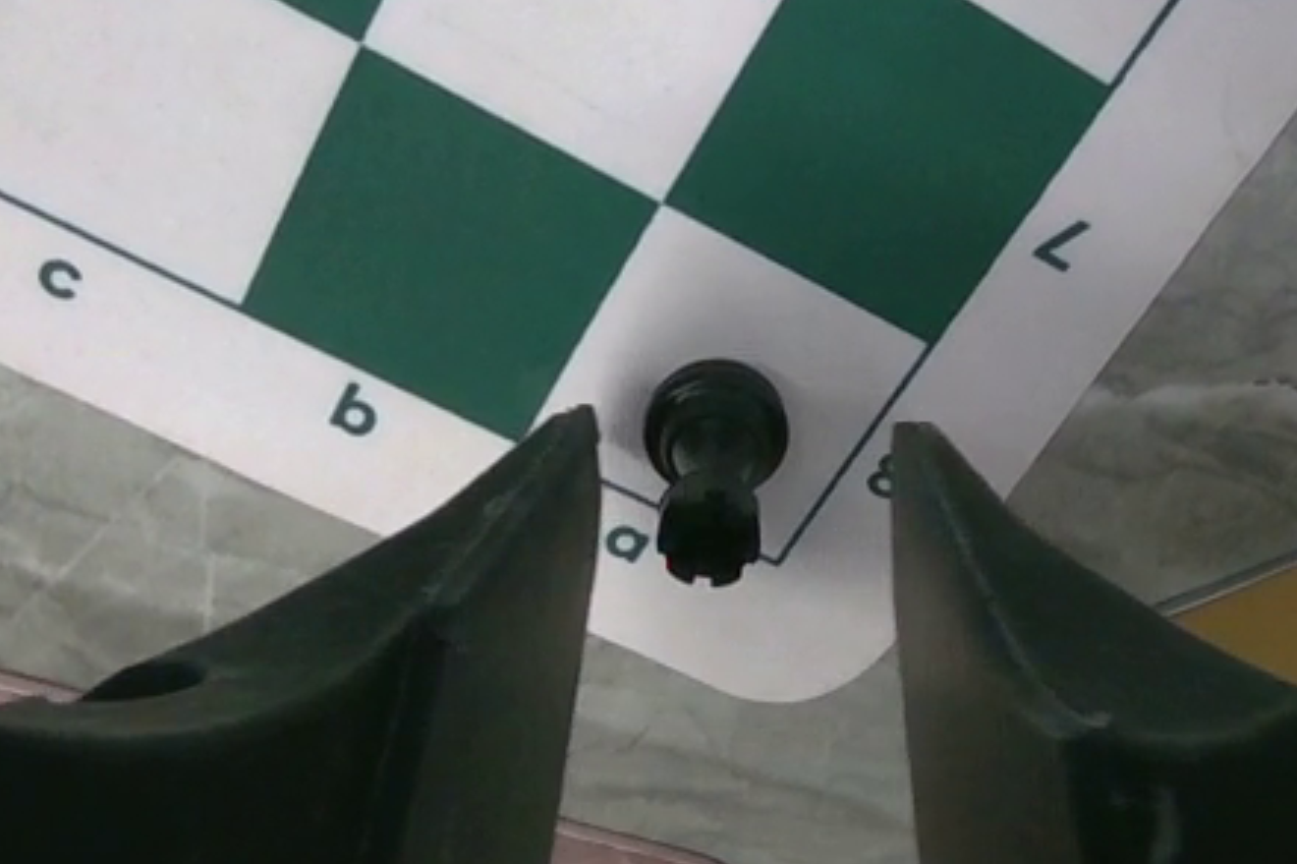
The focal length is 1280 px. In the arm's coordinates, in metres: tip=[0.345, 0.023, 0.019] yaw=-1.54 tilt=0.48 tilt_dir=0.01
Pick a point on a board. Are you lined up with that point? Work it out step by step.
Board: pixel (387, 4)
Going straight down, the gripper lands at: (740, 440)
Gap right in the picture ≈ -0.038 m
Gap up in the picture ≈ 0.049 m
Picture right, in the arm's axes = (cos(yaw), sin(yaw)) = (cos(-1.54), sin(-1.54)) = (0.031, -1.000)
Picture up, in the arm's axes = (-sin(yaw), cos(yaw)) = (1.000, 0.031)
Move = gap right × picture right + gap up × picture up = -0.038 × (0.031, -1.000) + 0.049 × (1.000, 0.031) = (0.048, 0.040) m
Goal = tip + move = (0.345, 0.023) + (0.048, 0.040) = (0.393, 0.063) m
Length of the move = √(0.048² + 0.040²) = 0.062 m
Lined up (within 0.02 m)? 0.062 ≥ 0.02, so no
